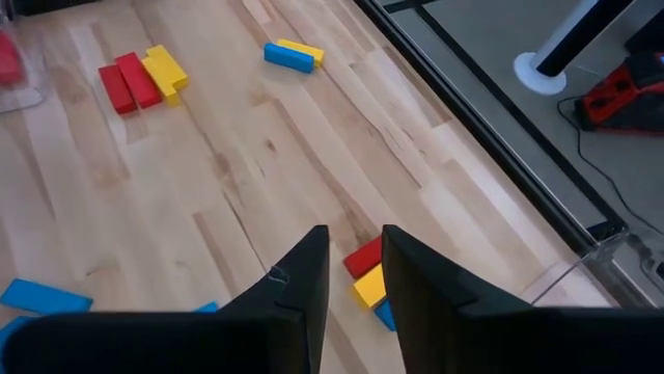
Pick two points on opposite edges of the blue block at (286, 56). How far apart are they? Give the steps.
Actual size ≈ 7.8 cm
Edge pixels: (264, 50), (313, 65)
Size in pixels = sqrt((313 - 264)^2 + (65 - 50)^2) = 51 px
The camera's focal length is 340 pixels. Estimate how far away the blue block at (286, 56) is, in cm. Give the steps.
Distance from the camera = focal length * actual size / size in pixels = 340 * 7.8 / 51 = 52.0 cm
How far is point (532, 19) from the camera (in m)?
2.08
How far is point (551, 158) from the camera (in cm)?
161.7
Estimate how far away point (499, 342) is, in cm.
4.8
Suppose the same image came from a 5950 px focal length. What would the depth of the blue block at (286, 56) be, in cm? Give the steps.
Distance from the camera = focal length * actual size / size in pixels = 5950 * 7.8 / 51 = 910.0 cm
